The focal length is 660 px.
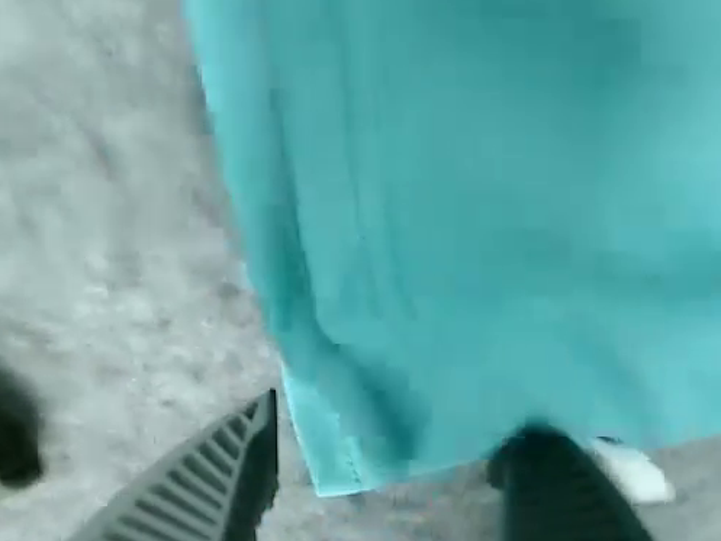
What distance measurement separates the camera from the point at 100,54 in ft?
0.386

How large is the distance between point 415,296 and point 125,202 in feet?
0.215

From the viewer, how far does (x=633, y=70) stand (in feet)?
0.430

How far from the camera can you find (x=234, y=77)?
0.125m

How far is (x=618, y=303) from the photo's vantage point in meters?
0.154

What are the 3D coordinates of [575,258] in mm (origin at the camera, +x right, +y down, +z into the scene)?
(47, -2, 149)

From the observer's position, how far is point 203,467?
0.103m

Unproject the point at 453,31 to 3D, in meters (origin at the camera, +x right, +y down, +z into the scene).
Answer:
(0.017, -0.044, 0.126)

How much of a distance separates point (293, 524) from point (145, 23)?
13.1cm

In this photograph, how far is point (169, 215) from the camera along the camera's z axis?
13.3 cm

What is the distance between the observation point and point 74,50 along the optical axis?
0.384 ft

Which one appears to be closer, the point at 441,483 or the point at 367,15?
the point at 367,15

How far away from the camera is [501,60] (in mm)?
129

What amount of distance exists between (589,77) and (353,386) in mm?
82

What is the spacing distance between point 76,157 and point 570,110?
0.097 meters

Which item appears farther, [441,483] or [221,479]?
[441,483]

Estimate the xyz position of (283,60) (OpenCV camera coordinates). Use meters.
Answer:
(-0.015, -0.040, 0.126)

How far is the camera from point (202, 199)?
133 mm

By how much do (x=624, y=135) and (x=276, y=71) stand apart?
0.232ft

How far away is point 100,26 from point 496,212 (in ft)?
0.279

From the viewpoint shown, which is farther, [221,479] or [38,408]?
[38,408]
